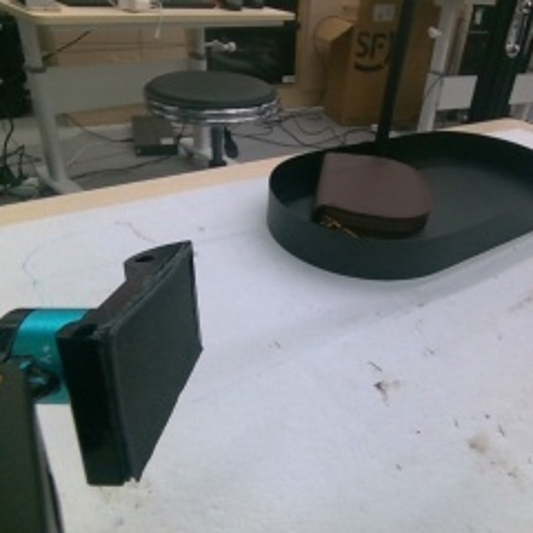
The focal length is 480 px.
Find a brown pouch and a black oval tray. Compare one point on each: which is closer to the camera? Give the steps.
Brown pouch: pixel (374, 192), depth ≈ 36.3 cm
Black oval tray: pixel (498, 183), depth ≈ 48.0 cm
Depths: 36.3 < 48.0
Closer: brown pouch
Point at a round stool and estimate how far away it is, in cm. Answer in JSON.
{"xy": [209, 98], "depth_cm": 106.7}
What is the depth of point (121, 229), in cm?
33.8
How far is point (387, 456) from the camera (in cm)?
20.5
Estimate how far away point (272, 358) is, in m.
0.247
